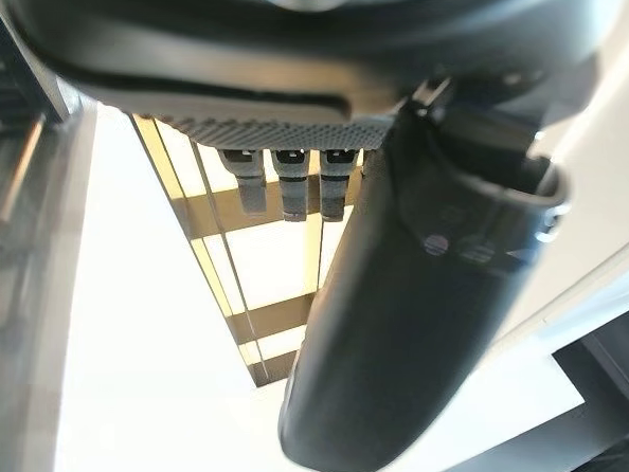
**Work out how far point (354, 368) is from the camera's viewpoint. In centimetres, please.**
7.2

